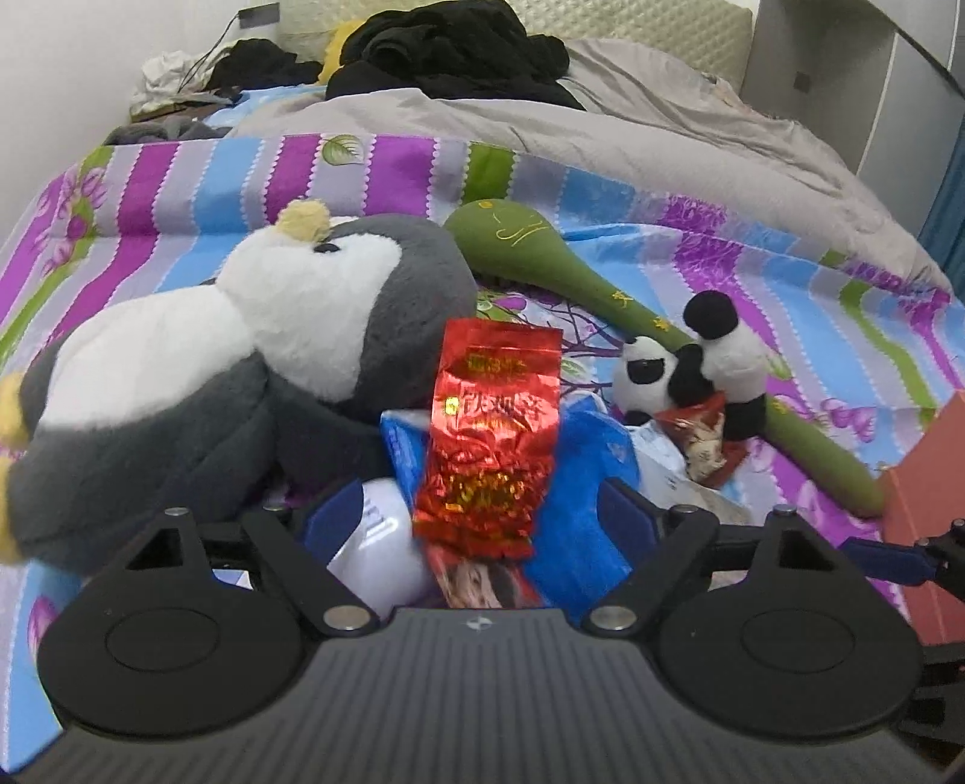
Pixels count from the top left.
<question>Viewed upside down, would the red foil packet at pixel column 488, row 435 look lower in the photo than the long green plush at pixel column 543, row 259?
1: yes 2: no</question>
<answer>2: no</answer>
<question>If I tell you to grab whichever is farther left in the image, which do you take, the small panda plush at pixel column 693, row 374 or the white bottle at pixel column 379, row 543?
1: the small panda plush 2: the white bottle</question>
<answer>2: the white bottle</answer>
<question>If this photo were mirrored by mistake, on which side of the white bottle at pixel column 379, row 543 would the small panda plush at pixel column 693, row 374 appear, right or left?
1: right 2: left</question>
<answer>2: left</answer>
<question>Looking from the camera, where would a wedge on the long green plush at pixel column 543, row 259 stop it from drifting sideways into the grey-and-white penguin plush at pixel column 240, row 374, left or right?
1: left 2: right</question>
<answer>1: left</answer>
<question>If you guide a person sharing the camera's view toward the grey-and-white penguin plush at pixel column 240, row 374 by clock directions, with 12 straight ahead, is it closer to 3 o'clock or 9 o'clock?
1: 3 o'clock 2: 9 o'clock</question>
<answer>2: 9 o'clock</answer>
<question>Suppose a depth sensor's output is colored so far things are bright and near things are dark. Which of the grey-and-white penguin plush at pixel column 240, row 374 or the long green plush at pixel column 543, row 259 shows up darker?
1: the long green plush 2: the grey-and-white penguin plush</question>
<answer>2: the grey-and-white penguin plush</answer>
